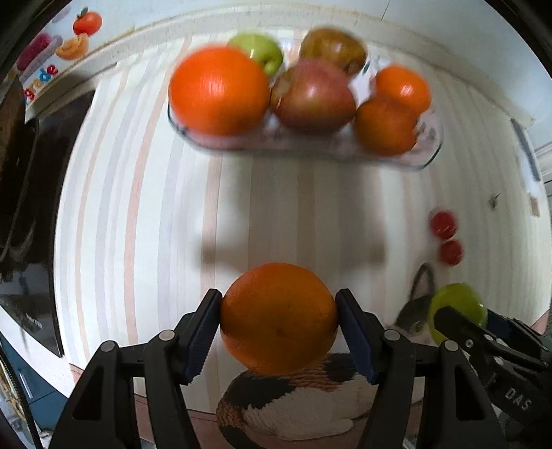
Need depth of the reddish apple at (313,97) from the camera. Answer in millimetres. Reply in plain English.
The estimated depth of the reddish apple at (313,97) from the camera is 126 millimetres.
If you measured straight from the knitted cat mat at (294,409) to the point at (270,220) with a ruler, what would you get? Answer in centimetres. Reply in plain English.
Straight-line distance, the knitted cat mat at (294,409) to the point at (270,220): 16.9 centimetres.
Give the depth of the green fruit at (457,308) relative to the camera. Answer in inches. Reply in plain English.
The camera sees the green fruit at (457,308) at a depth of 4.0 inches.
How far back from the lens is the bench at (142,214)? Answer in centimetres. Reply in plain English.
Looking through the camera, the bench at (142,214) is about 17.0 centimetres away.
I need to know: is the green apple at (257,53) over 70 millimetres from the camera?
yes
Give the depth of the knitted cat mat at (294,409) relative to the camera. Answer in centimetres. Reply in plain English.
The knitted cat mat at (294,409) sits 13.9 centimetres from the camera.
